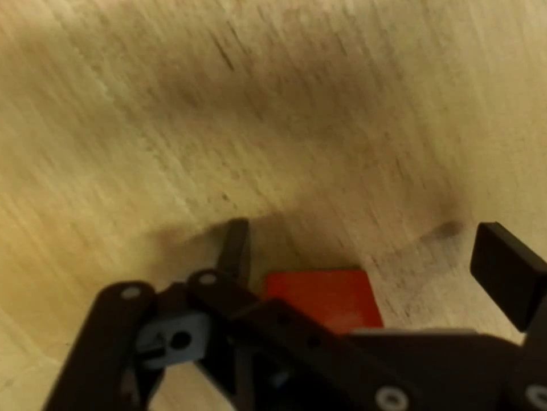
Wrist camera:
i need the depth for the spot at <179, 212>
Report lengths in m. The spot at <179, 212> is at a depth of 0.158m.
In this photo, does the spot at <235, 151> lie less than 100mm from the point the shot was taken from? No
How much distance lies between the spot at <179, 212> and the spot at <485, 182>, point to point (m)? As the crow flies, the spot at <179, 212> to the spot at <485, 182> is 0.120m.
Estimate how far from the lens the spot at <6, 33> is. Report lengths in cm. Seen from the camera, the spot at <6, 33> lies at a depth of 13.4cm.
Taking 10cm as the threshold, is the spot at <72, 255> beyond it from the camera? Yes
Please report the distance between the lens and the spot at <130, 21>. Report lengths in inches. The z-distance from the camera to the spot at <130, 21> is 5.4in.
